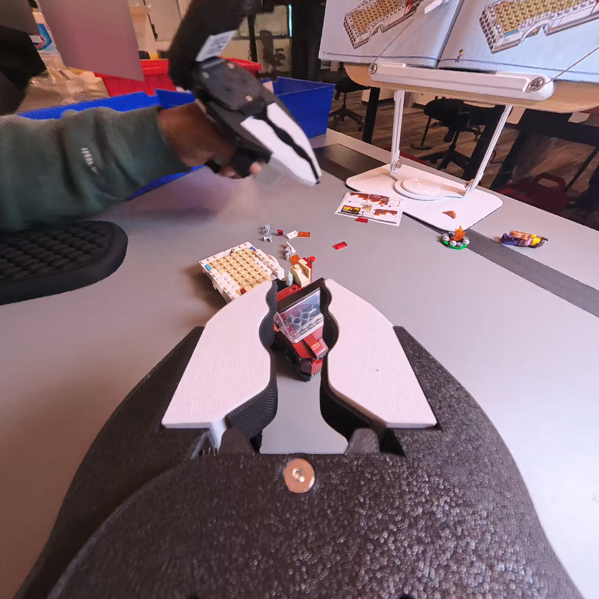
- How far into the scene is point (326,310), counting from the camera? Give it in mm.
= 104
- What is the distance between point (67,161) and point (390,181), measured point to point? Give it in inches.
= 18.5
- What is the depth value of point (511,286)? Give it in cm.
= 28.2
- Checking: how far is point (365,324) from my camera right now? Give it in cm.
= 9.5
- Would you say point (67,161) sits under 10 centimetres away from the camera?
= no
